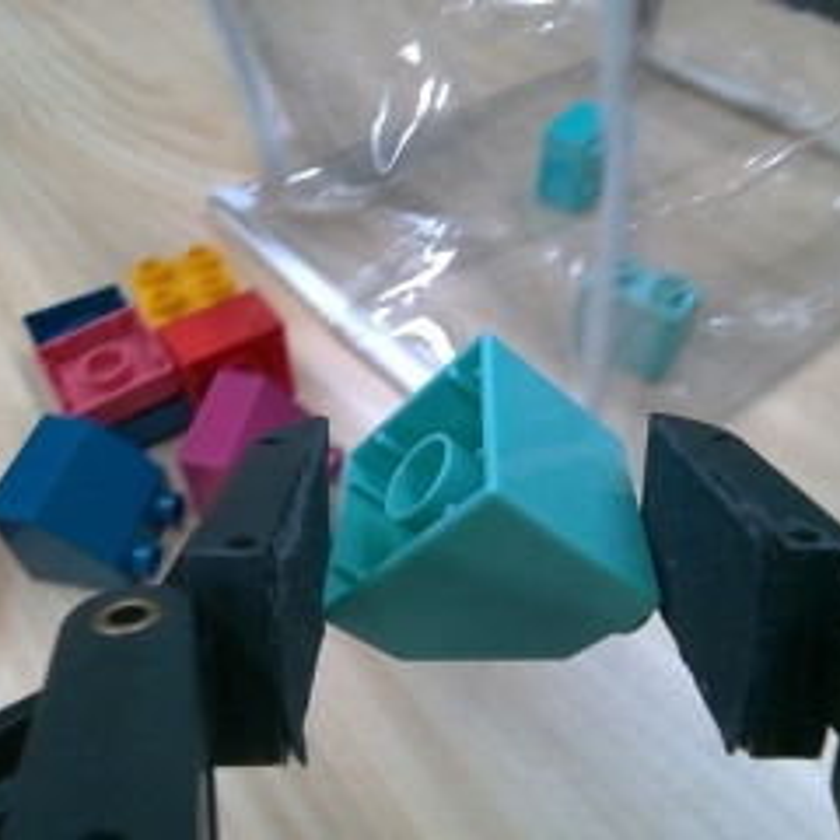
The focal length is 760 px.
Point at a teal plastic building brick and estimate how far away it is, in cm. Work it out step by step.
Location: (568, 183)
Edges: (568, 110), (568, 211)
Size in pixels = 211 − 110 = 101 px
True size ≈ 3.8 cm
Distance = focal length × true size ÷ size in pixels = 760 × 3.8 ÷ 101 = 28.6 cm
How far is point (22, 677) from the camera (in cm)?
18.1
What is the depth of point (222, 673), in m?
0.070
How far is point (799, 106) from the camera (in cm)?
35.9
